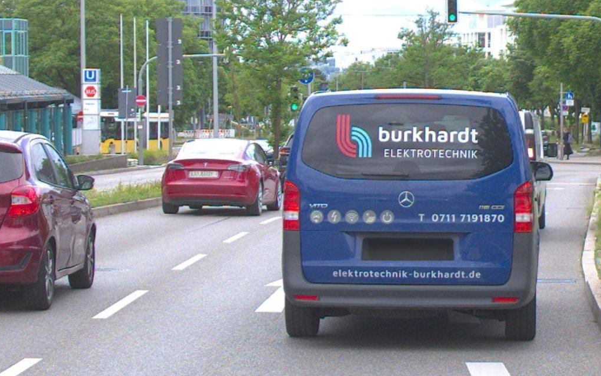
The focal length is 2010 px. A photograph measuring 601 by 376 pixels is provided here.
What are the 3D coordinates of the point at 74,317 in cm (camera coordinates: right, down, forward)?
(-189, 108, 1699)

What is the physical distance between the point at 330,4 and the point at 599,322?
163 ft

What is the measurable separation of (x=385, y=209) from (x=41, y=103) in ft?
220

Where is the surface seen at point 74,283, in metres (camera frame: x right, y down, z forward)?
(-2.26, 0.96, 20.31)

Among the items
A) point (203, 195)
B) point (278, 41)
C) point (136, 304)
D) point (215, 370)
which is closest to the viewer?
point (215, 370)

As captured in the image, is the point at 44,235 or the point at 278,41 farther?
the point at 278,41

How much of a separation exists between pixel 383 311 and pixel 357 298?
20 centimetres

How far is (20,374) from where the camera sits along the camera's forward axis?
510 inches

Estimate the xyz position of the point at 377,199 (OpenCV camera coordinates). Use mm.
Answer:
(530, 82, 13901)

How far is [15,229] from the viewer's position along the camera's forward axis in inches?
639

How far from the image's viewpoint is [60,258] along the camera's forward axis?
17.0 meters

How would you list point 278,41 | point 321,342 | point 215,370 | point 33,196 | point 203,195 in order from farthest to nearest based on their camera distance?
point 278,41
point 203,195
point 33,196
point 321,342
point 215,370

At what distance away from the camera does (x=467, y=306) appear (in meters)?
13.8

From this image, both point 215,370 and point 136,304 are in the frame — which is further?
point 136,304

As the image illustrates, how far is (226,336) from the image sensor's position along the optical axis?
15.6 metres

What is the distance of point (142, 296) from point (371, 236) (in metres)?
5.43

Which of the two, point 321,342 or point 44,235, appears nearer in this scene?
point 321,342

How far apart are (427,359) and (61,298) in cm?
563

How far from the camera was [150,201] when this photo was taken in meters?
39.5

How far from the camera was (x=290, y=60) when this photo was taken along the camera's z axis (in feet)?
210

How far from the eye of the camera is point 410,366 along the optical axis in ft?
45.3

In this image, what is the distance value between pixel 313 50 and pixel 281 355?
163 feet

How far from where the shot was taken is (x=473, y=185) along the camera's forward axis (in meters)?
13.9
